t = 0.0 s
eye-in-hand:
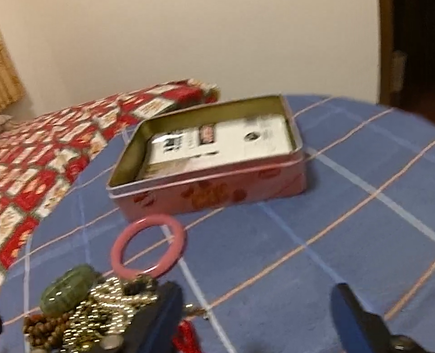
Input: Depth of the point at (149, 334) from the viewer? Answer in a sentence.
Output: The depth is 3.1 in.
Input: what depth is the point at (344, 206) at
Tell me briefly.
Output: Close to 9.1 in.
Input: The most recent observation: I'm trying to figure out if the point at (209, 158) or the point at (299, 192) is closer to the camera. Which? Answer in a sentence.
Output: It's the point at (299, 192).
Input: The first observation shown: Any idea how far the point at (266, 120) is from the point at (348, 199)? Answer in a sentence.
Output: That's roughly 7.0 in.
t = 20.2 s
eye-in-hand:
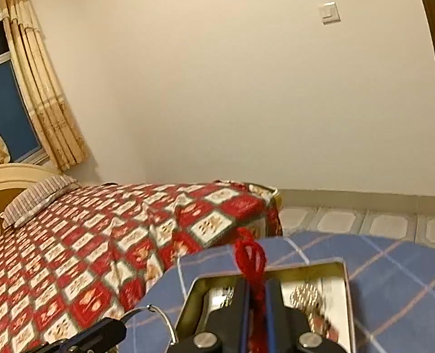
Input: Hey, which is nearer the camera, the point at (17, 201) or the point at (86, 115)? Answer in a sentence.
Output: Pretty sure it's the point at (17, 201).
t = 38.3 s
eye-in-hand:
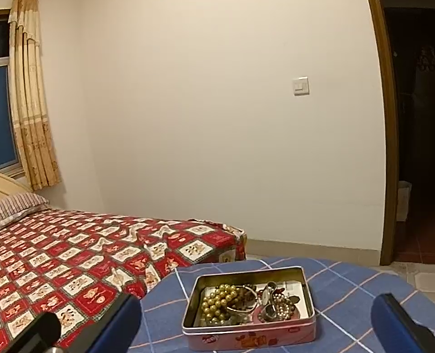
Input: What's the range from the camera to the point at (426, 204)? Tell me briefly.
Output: Looks like 83.1 in.
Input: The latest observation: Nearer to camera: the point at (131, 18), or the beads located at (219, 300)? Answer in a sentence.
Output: The beads located at (219, 300) are nearer.
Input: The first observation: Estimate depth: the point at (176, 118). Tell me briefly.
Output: Maybe 14.8 in.
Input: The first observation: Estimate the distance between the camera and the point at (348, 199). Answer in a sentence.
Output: It's 9.3 in away.
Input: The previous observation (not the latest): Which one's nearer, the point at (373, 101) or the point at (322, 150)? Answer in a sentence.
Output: That would be the point at (373, 101).
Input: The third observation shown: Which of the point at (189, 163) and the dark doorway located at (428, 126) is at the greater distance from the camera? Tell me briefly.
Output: The dark doorway located at (428, 126).
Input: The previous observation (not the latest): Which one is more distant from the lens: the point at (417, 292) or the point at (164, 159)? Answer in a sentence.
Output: My answer is the point at (164, 159).
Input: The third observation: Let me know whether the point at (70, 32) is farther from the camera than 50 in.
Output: yes
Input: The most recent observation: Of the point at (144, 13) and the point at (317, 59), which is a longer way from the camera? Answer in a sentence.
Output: My answer is the point at (144, 13).
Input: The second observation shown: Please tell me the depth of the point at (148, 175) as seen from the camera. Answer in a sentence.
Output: I'd say 99.4 in.
